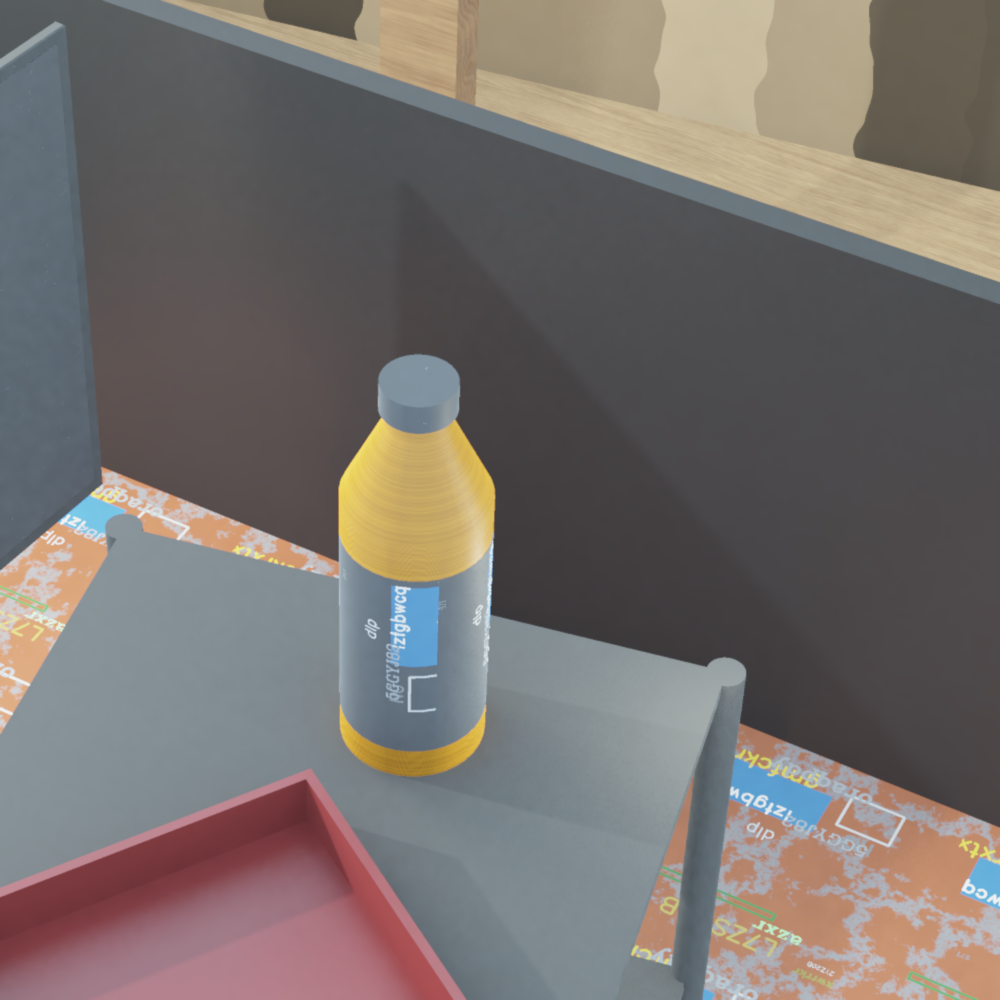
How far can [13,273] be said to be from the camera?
5.904 feet

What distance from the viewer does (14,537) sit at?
6.321ft

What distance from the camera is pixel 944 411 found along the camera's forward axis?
69.24 inches

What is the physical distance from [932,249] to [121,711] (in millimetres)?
2796

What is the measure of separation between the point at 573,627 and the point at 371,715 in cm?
91.2

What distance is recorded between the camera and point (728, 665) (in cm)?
120.9

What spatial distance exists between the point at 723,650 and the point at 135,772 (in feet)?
2.900

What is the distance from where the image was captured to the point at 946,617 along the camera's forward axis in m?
1.863

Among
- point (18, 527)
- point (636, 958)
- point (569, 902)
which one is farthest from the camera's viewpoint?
point (18, 527)

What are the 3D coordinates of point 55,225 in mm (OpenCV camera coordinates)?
(-282, -174, 1817)

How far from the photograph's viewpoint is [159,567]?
4.071 ft

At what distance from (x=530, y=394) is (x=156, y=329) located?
310 mm

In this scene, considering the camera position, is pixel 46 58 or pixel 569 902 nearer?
pixel 569 902

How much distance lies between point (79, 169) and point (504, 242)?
34.1 centimetres

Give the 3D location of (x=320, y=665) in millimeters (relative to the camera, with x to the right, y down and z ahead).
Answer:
(-75, 69, 1201)

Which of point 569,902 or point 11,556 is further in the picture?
point 11,556

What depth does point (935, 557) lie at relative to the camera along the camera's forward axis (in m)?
1.836

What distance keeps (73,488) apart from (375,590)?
35.79 inches

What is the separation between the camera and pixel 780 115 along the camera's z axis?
156.97 inches

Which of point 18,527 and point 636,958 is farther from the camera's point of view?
point 18,527

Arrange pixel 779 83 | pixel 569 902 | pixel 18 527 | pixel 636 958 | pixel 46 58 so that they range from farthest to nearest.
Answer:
pixel 779 83
pixel 18 527
pixel 46 58
pixel 636 958
pixel 569 902

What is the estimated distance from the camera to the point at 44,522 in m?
1.952

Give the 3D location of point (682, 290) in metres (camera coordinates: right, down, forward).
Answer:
(0.115, -0.132, 1.802)
